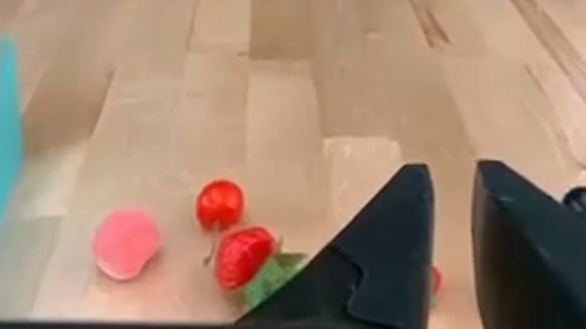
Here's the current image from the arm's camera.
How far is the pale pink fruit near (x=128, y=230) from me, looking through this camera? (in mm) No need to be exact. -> 316 mm
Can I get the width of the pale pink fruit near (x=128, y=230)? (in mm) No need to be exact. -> 28 mm
